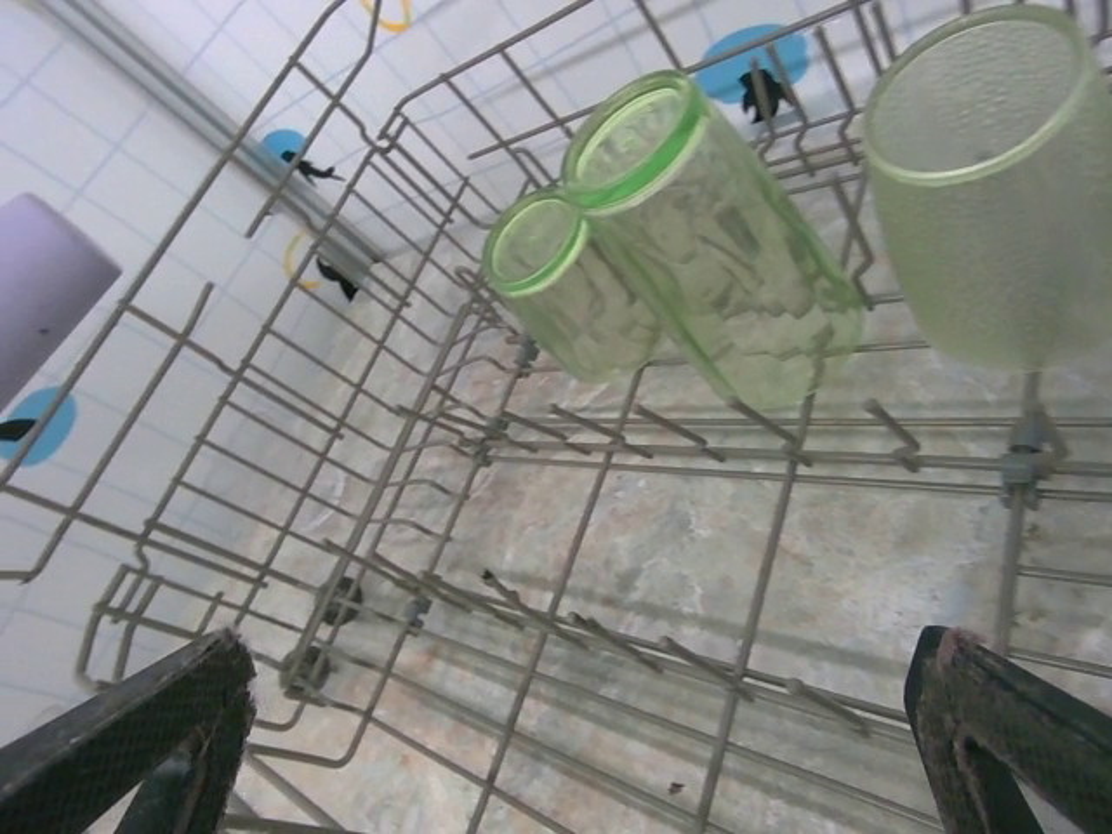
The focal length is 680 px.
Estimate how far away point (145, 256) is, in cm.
73.1
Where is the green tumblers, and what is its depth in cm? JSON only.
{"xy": [730, 244], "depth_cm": 26.1}
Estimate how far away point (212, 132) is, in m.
0.758
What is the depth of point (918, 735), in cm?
9.1
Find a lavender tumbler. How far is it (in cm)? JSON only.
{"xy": [44, 287], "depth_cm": 36.3}
